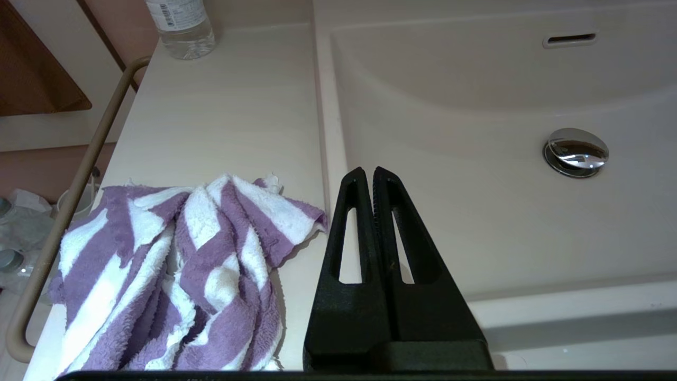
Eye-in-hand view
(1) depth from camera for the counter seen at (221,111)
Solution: 39.4 centimeters.
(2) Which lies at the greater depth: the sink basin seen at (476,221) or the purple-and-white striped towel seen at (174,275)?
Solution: The sink basin.
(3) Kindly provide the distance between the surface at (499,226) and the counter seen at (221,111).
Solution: 32.7 centimeters.
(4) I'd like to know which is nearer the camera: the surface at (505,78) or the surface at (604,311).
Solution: The surface at (604,311).
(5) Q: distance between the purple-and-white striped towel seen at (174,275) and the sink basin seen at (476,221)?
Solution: 28.2 centimeters.
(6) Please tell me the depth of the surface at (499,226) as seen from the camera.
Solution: 35.1 centimeters.
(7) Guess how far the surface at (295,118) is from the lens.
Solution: 38.4 centimeters.
